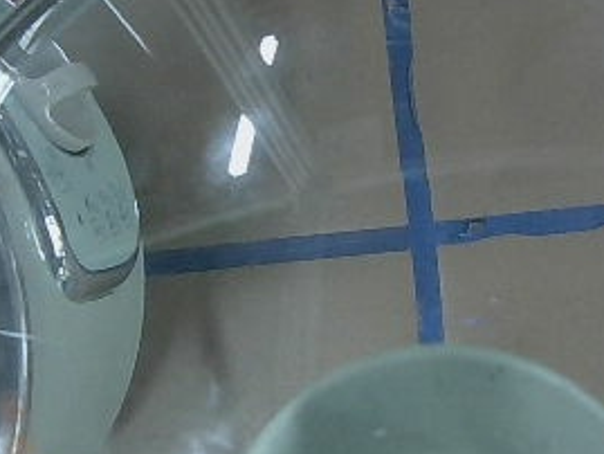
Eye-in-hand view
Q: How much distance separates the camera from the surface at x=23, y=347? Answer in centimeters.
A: 29.7
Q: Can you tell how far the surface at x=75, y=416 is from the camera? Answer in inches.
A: 14.2
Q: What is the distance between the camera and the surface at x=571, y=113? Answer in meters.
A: 0.398
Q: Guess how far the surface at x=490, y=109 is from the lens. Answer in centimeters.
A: 40.1
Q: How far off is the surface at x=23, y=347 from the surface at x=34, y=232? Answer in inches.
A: 1.3
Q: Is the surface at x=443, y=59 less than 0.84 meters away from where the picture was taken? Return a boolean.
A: true
